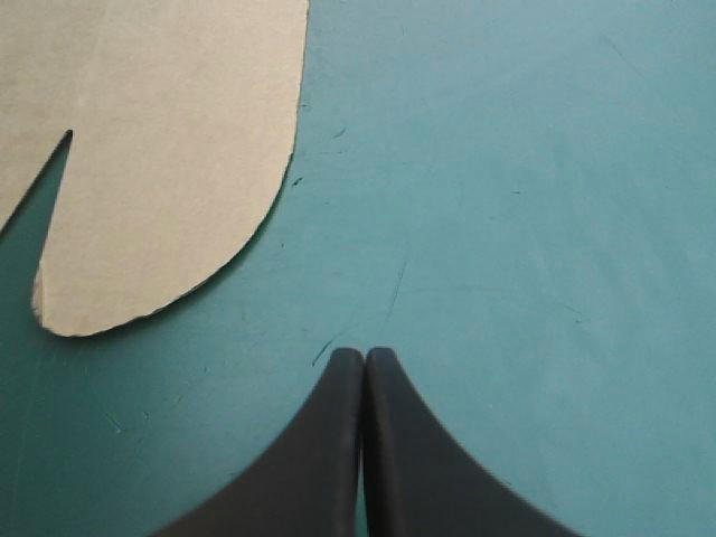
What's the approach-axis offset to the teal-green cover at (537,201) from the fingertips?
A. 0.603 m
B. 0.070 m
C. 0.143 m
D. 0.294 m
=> C. 0.143 m
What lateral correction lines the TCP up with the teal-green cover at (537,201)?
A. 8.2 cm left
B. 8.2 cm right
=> B. 8.2 cm right
